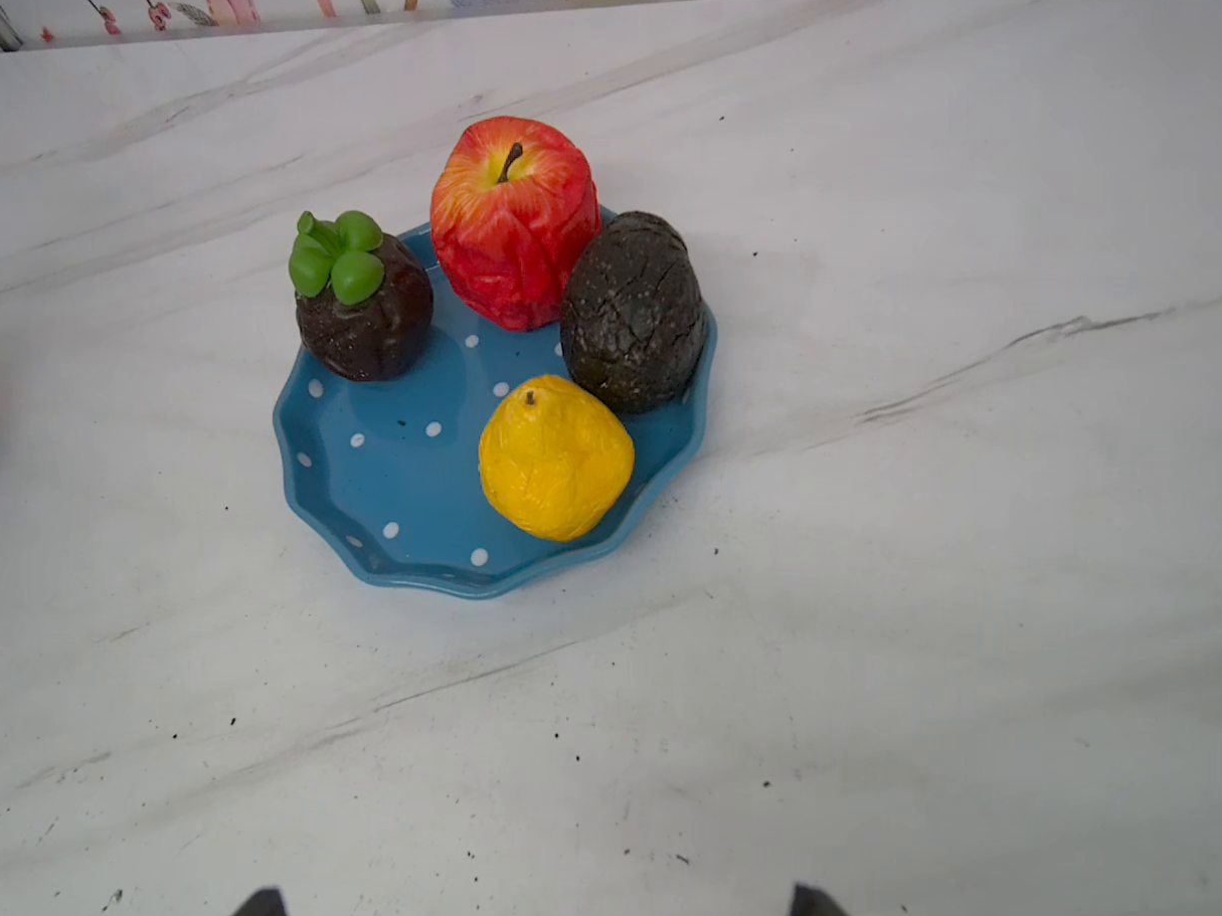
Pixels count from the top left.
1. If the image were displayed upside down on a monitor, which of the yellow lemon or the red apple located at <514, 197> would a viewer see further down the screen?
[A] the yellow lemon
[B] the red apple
B
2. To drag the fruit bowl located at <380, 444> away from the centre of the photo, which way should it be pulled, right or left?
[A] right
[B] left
B
